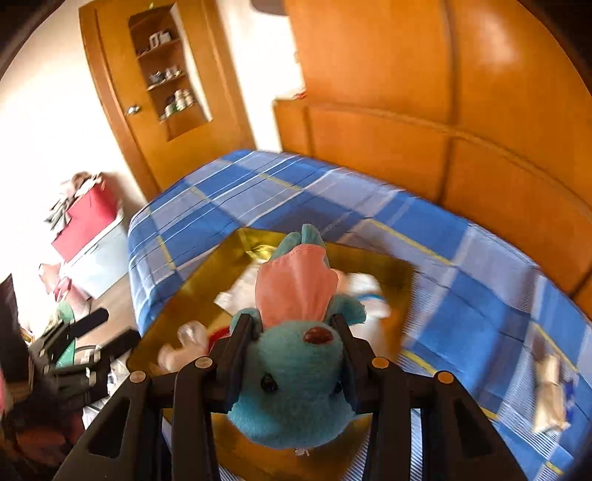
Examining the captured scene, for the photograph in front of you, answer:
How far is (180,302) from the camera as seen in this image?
0.284 meters

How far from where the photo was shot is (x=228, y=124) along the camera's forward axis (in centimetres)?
155.8

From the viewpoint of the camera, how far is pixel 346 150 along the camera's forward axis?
0.507m

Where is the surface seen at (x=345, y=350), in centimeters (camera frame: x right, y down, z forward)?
(2.2, 3.8, 8.6)

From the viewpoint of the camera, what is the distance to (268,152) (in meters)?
0.698

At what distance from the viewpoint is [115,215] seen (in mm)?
1089

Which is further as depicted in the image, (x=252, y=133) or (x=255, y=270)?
(x=252, y=133)

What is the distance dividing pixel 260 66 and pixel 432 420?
173.2 cm

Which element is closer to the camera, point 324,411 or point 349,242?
point 324,411

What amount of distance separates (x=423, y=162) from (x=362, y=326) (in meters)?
0.353

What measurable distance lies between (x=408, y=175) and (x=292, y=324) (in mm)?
451

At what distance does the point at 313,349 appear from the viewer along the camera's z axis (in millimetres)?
84

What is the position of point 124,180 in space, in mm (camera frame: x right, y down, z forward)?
(-1206, -569, 1262)

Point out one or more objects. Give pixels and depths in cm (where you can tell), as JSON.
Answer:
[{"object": "tray", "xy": [199, 281], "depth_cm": 31.0}, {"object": "small folded packet", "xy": [551, 392]}, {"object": "pink dress", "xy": [296, 286], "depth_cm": 11.6}]

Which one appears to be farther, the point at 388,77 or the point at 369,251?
the point at 388,77

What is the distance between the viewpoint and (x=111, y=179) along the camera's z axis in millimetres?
1193

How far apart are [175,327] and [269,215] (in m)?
0.271

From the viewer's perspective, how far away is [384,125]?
380 millimetres
